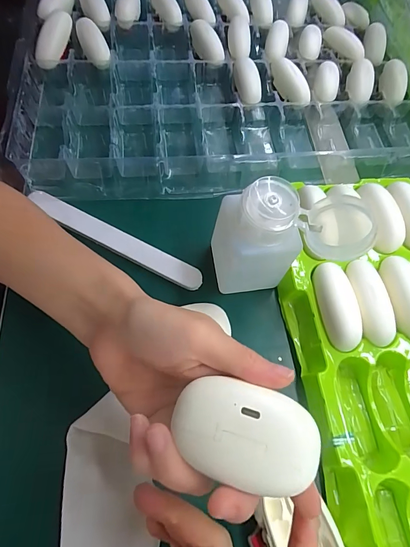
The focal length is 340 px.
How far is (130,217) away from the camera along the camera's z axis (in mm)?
323

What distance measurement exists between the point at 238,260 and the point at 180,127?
203 mm

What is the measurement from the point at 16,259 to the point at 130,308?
0.101m

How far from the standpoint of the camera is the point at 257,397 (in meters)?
0.165

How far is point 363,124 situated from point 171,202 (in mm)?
251

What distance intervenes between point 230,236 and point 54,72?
297 millimetres

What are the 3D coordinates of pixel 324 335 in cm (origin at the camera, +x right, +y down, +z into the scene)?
(9.1, 4.6, 26.0)

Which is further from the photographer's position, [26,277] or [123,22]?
[123,22]

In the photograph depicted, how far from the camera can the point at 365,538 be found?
21.5 centimetres

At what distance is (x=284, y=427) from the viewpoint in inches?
6.30

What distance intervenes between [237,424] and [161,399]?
0.056 metres

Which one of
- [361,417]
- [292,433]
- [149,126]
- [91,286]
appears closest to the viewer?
[292,433]

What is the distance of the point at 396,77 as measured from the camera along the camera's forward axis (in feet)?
1.189

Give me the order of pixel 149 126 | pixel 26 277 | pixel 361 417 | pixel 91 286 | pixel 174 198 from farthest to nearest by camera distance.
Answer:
1. pixel 149 126
2. pixel 174 198
3. pixel 361 417
4. pixel 26 277
5. pixel 91 286

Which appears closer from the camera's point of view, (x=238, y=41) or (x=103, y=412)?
(x=103, y=412)

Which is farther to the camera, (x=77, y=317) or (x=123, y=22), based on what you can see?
(x=123, y=22)

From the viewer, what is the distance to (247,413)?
162 millimetres

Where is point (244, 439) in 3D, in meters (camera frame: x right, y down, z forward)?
(0.018, 0.072, 0.157)

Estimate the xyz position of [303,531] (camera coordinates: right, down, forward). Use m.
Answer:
(0.048, 0.123, 0.175)

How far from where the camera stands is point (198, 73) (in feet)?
1.266

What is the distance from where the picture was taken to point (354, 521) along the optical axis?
22.2cm

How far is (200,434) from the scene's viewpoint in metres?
0.161
